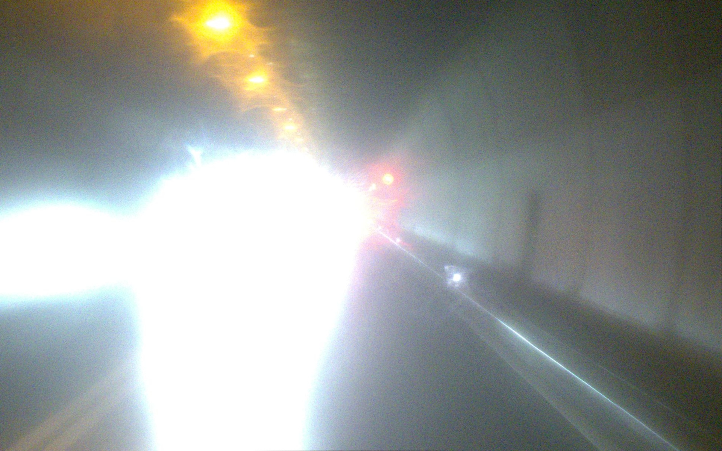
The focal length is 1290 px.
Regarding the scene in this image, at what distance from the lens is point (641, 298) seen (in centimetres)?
1458

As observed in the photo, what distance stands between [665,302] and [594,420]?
4352 millimetres

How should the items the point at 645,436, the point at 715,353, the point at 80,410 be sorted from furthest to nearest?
the point at 715,353 → the point at 80,410 → the point at 645,436

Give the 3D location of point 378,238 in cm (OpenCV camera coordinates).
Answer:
(51, 43, 3271)

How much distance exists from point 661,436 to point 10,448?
394 centimetres

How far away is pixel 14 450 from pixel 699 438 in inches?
163

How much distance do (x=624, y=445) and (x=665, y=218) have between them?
546cm

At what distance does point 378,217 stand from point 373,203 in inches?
14.7

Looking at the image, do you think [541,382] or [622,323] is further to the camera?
[622,323]

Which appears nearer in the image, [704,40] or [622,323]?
[704,40]

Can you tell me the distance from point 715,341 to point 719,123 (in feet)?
6.63

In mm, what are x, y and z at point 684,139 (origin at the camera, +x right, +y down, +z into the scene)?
(3266, -810, 12905)

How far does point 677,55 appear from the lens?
12935mm

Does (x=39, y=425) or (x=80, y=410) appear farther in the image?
(x=80, y=410)

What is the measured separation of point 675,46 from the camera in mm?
12852

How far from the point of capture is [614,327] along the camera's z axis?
14459 millimetres

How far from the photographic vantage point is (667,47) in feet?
44.2

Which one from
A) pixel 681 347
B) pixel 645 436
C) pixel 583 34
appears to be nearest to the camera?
pixel 645 436

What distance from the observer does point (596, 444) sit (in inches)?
323

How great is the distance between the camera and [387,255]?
3268cm

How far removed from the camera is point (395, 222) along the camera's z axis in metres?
32.6

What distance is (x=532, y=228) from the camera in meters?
24.0

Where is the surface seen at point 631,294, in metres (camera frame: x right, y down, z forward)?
(3.12, 0.83, 14.69)
